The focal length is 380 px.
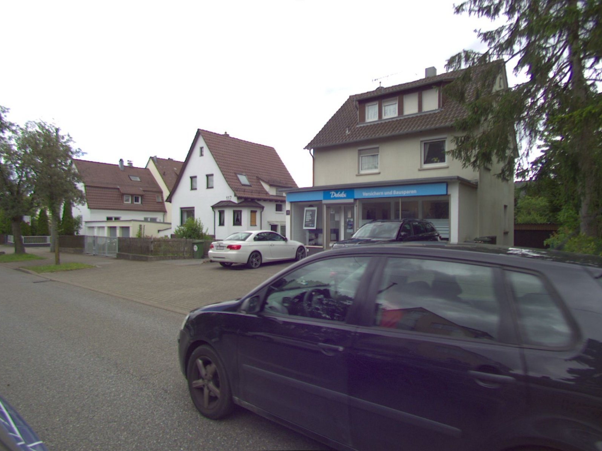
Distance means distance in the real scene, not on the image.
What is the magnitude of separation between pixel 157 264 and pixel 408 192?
441 inches

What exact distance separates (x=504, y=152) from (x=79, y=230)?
47.3 metres

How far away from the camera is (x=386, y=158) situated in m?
17.9

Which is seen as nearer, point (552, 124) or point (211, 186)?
point (552, 124)

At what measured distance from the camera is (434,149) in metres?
19.4

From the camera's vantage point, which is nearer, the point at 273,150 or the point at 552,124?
the point at 552,124

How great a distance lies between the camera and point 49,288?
11.0 metres

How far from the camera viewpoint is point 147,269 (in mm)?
15099

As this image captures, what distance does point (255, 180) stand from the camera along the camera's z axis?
32.2 m

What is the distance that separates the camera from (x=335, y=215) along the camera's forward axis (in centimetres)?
1731

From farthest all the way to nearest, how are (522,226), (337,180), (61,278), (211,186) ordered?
(211,186) > (522,226) > (337,180) > (61,278)

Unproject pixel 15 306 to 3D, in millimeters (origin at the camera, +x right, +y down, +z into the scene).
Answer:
(-6086, 1680, 8038)

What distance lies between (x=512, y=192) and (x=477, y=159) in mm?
10095

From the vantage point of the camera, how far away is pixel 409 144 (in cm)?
1720

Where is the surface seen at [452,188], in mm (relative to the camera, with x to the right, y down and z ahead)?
(5542, -1310, 13657)

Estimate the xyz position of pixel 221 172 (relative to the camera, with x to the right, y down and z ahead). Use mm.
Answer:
(-6194, -4035, 29457)

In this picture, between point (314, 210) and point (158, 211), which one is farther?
point (158, 211)

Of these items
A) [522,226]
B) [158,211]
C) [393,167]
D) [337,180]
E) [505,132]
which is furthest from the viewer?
[158,211]

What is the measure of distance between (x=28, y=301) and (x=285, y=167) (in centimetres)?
3007

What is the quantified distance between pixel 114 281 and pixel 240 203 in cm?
1727

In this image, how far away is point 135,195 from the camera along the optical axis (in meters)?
48.1

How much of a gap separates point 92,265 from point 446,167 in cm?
1663

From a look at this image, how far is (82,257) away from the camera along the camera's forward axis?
2271cm
